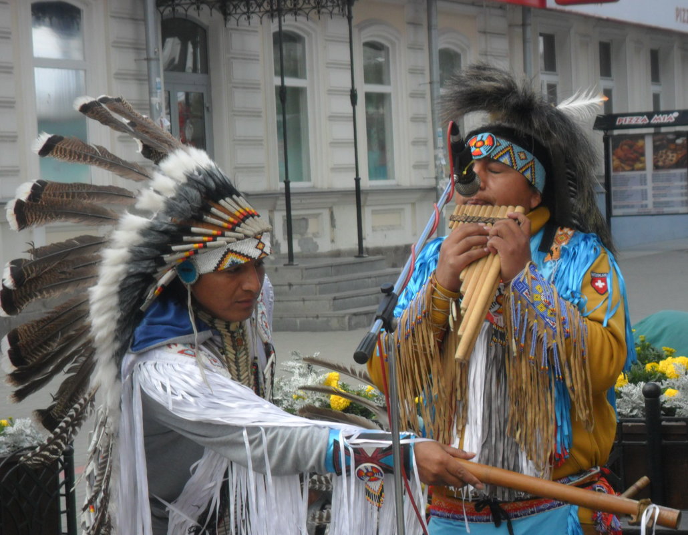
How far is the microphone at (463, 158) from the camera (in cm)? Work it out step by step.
Opposite edges: (455, 121), (468, 196)
Actual size across the view ≈ 18.0 cm
Size in pixels = √((468 − 455)² + (196 − 121)²) = 76 px
Focal length ≈ 2050 px
Depth = focal length × actual size / size in pixels = 2050 × 18.0 / 76 = 485.5 cm
